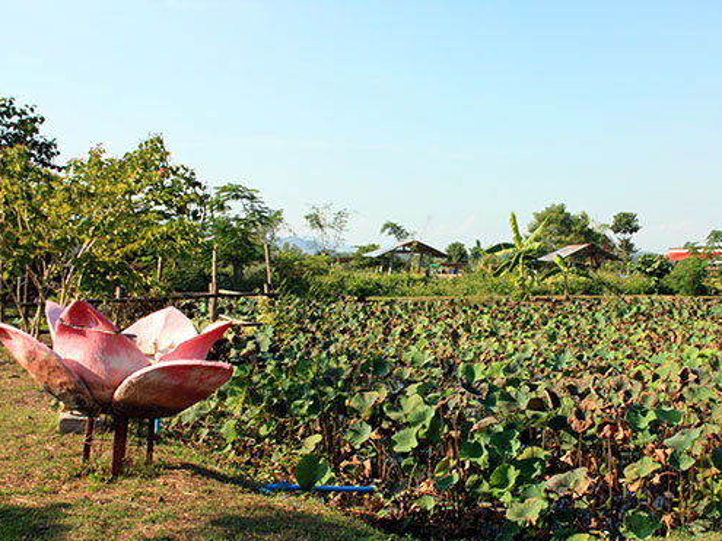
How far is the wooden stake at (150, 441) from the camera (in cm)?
388.1
